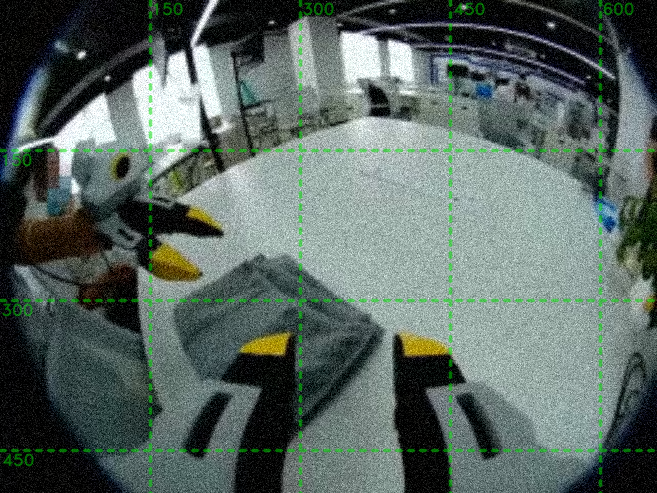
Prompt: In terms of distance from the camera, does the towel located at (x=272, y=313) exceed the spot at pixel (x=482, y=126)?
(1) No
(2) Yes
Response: (1)

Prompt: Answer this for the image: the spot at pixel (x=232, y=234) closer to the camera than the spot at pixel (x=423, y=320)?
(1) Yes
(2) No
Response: (2)

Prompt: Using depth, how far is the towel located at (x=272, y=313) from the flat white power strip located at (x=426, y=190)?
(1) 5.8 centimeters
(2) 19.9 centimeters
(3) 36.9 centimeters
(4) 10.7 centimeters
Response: (3)

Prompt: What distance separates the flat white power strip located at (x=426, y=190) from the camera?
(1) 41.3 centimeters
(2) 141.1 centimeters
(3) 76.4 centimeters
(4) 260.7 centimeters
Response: (1)

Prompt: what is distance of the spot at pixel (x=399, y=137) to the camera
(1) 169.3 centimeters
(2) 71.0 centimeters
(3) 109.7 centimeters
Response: (2)

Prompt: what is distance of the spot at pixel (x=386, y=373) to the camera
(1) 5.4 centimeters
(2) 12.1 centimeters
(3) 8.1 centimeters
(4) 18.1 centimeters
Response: (4)

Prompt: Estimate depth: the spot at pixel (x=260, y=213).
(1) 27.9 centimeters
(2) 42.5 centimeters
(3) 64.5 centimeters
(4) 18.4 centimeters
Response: (2)

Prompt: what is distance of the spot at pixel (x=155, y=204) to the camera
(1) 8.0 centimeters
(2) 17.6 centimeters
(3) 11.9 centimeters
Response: (2)

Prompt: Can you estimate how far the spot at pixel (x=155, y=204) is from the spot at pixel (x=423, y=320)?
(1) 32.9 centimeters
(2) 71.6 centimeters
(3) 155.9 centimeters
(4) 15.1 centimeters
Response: (1)

